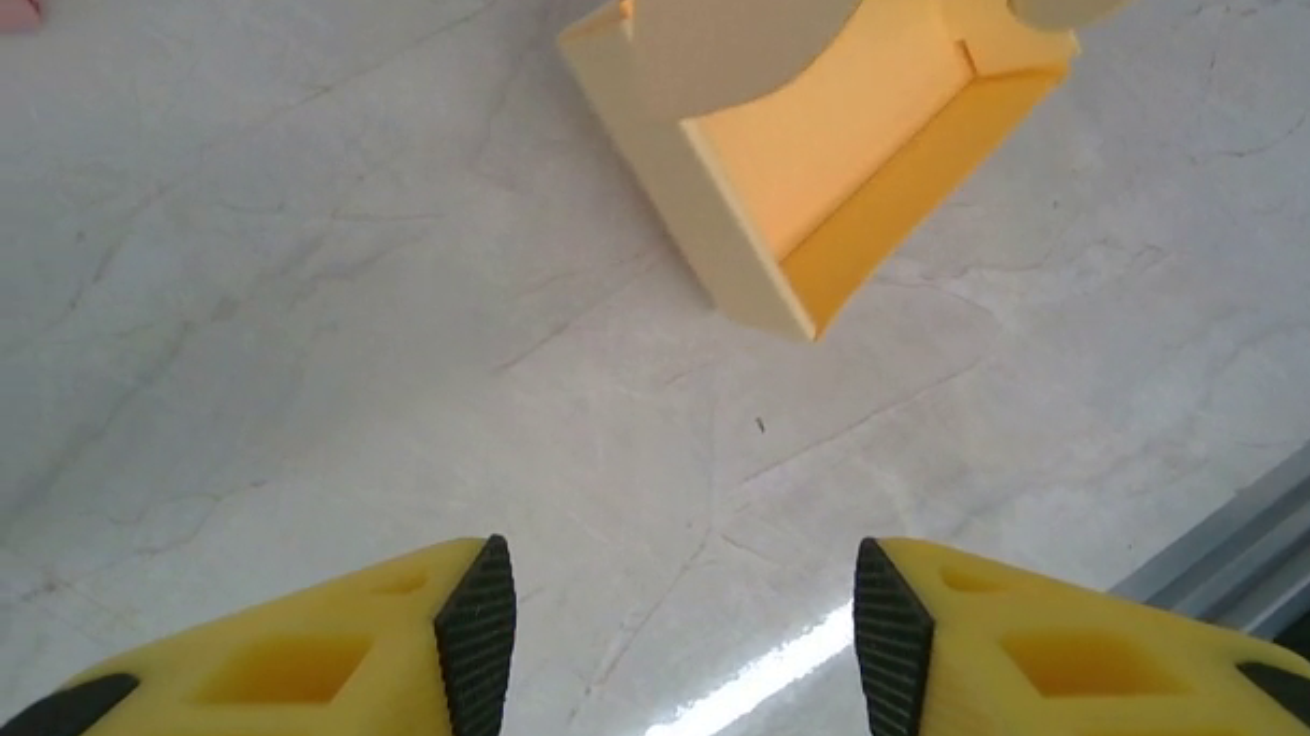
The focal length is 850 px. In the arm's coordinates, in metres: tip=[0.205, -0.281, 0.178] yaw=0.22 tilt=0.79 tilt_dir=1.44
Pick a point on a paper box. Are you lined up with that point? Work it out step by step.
Paper box: pixel (872, 67)
Going straight down, the gripper lands at: (494, 532)
Error right in the picture ≈ 0.121 m
Error up in the picture ≈ 0.154 m
Picture right, in the arm's axes = (cos(yaw), sin(yaw)) = (cos(0.22), sin(0.22)) = (0.976, 0.218)
Picture up, in the arm's axes = (-sin(yaw), cos(yaw)) = (-0.218, 0.976)
Move = error right × picture right + error up × picture up = 0.121 × (0.976, 0.218) + 0.154 × (-0.218, 0.976) = (0.085, 0.177) m
Target = tip + move = (0.205, -0.281) + (0.085, 0.177) = (0.290, -0.104) m
Distance to move = √(0.085² + 0.177²) = 0.196 m
Lined up (within 0.02 m)? 0.196 ≥ 0.02, so no
